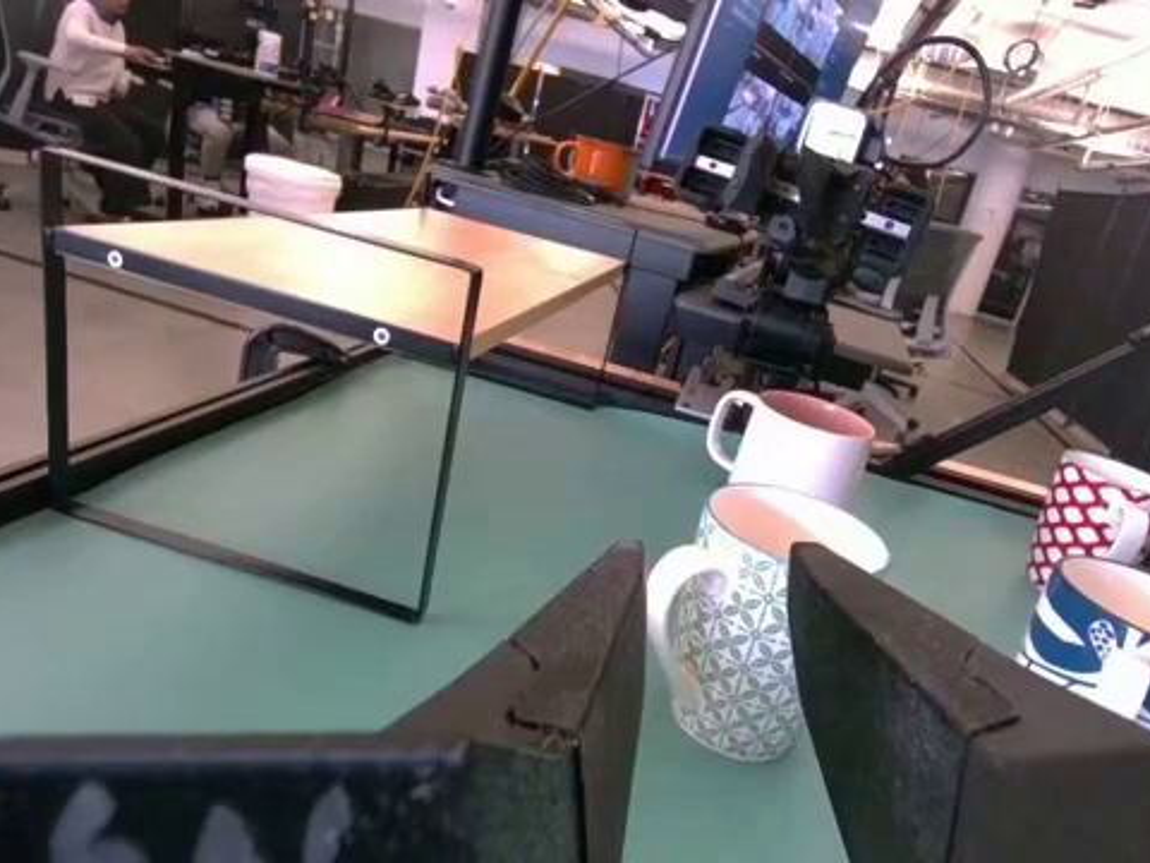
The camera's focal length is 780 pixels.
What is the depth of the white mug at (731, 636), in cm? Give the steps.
Real size: about 12.1 cm
Edge pixels: (683, 729), (805, 498)
Size in the image = sqrt((805 - 683)^2 + (729 - 498)^2) = 261 px
Depth = focal length * real size / size in the image = 780 * 12.1 / 261 = 36.2 cm
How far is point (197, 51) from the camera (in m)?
3.778
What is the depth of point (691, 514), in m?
0.584
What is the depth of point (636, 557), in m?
0.101
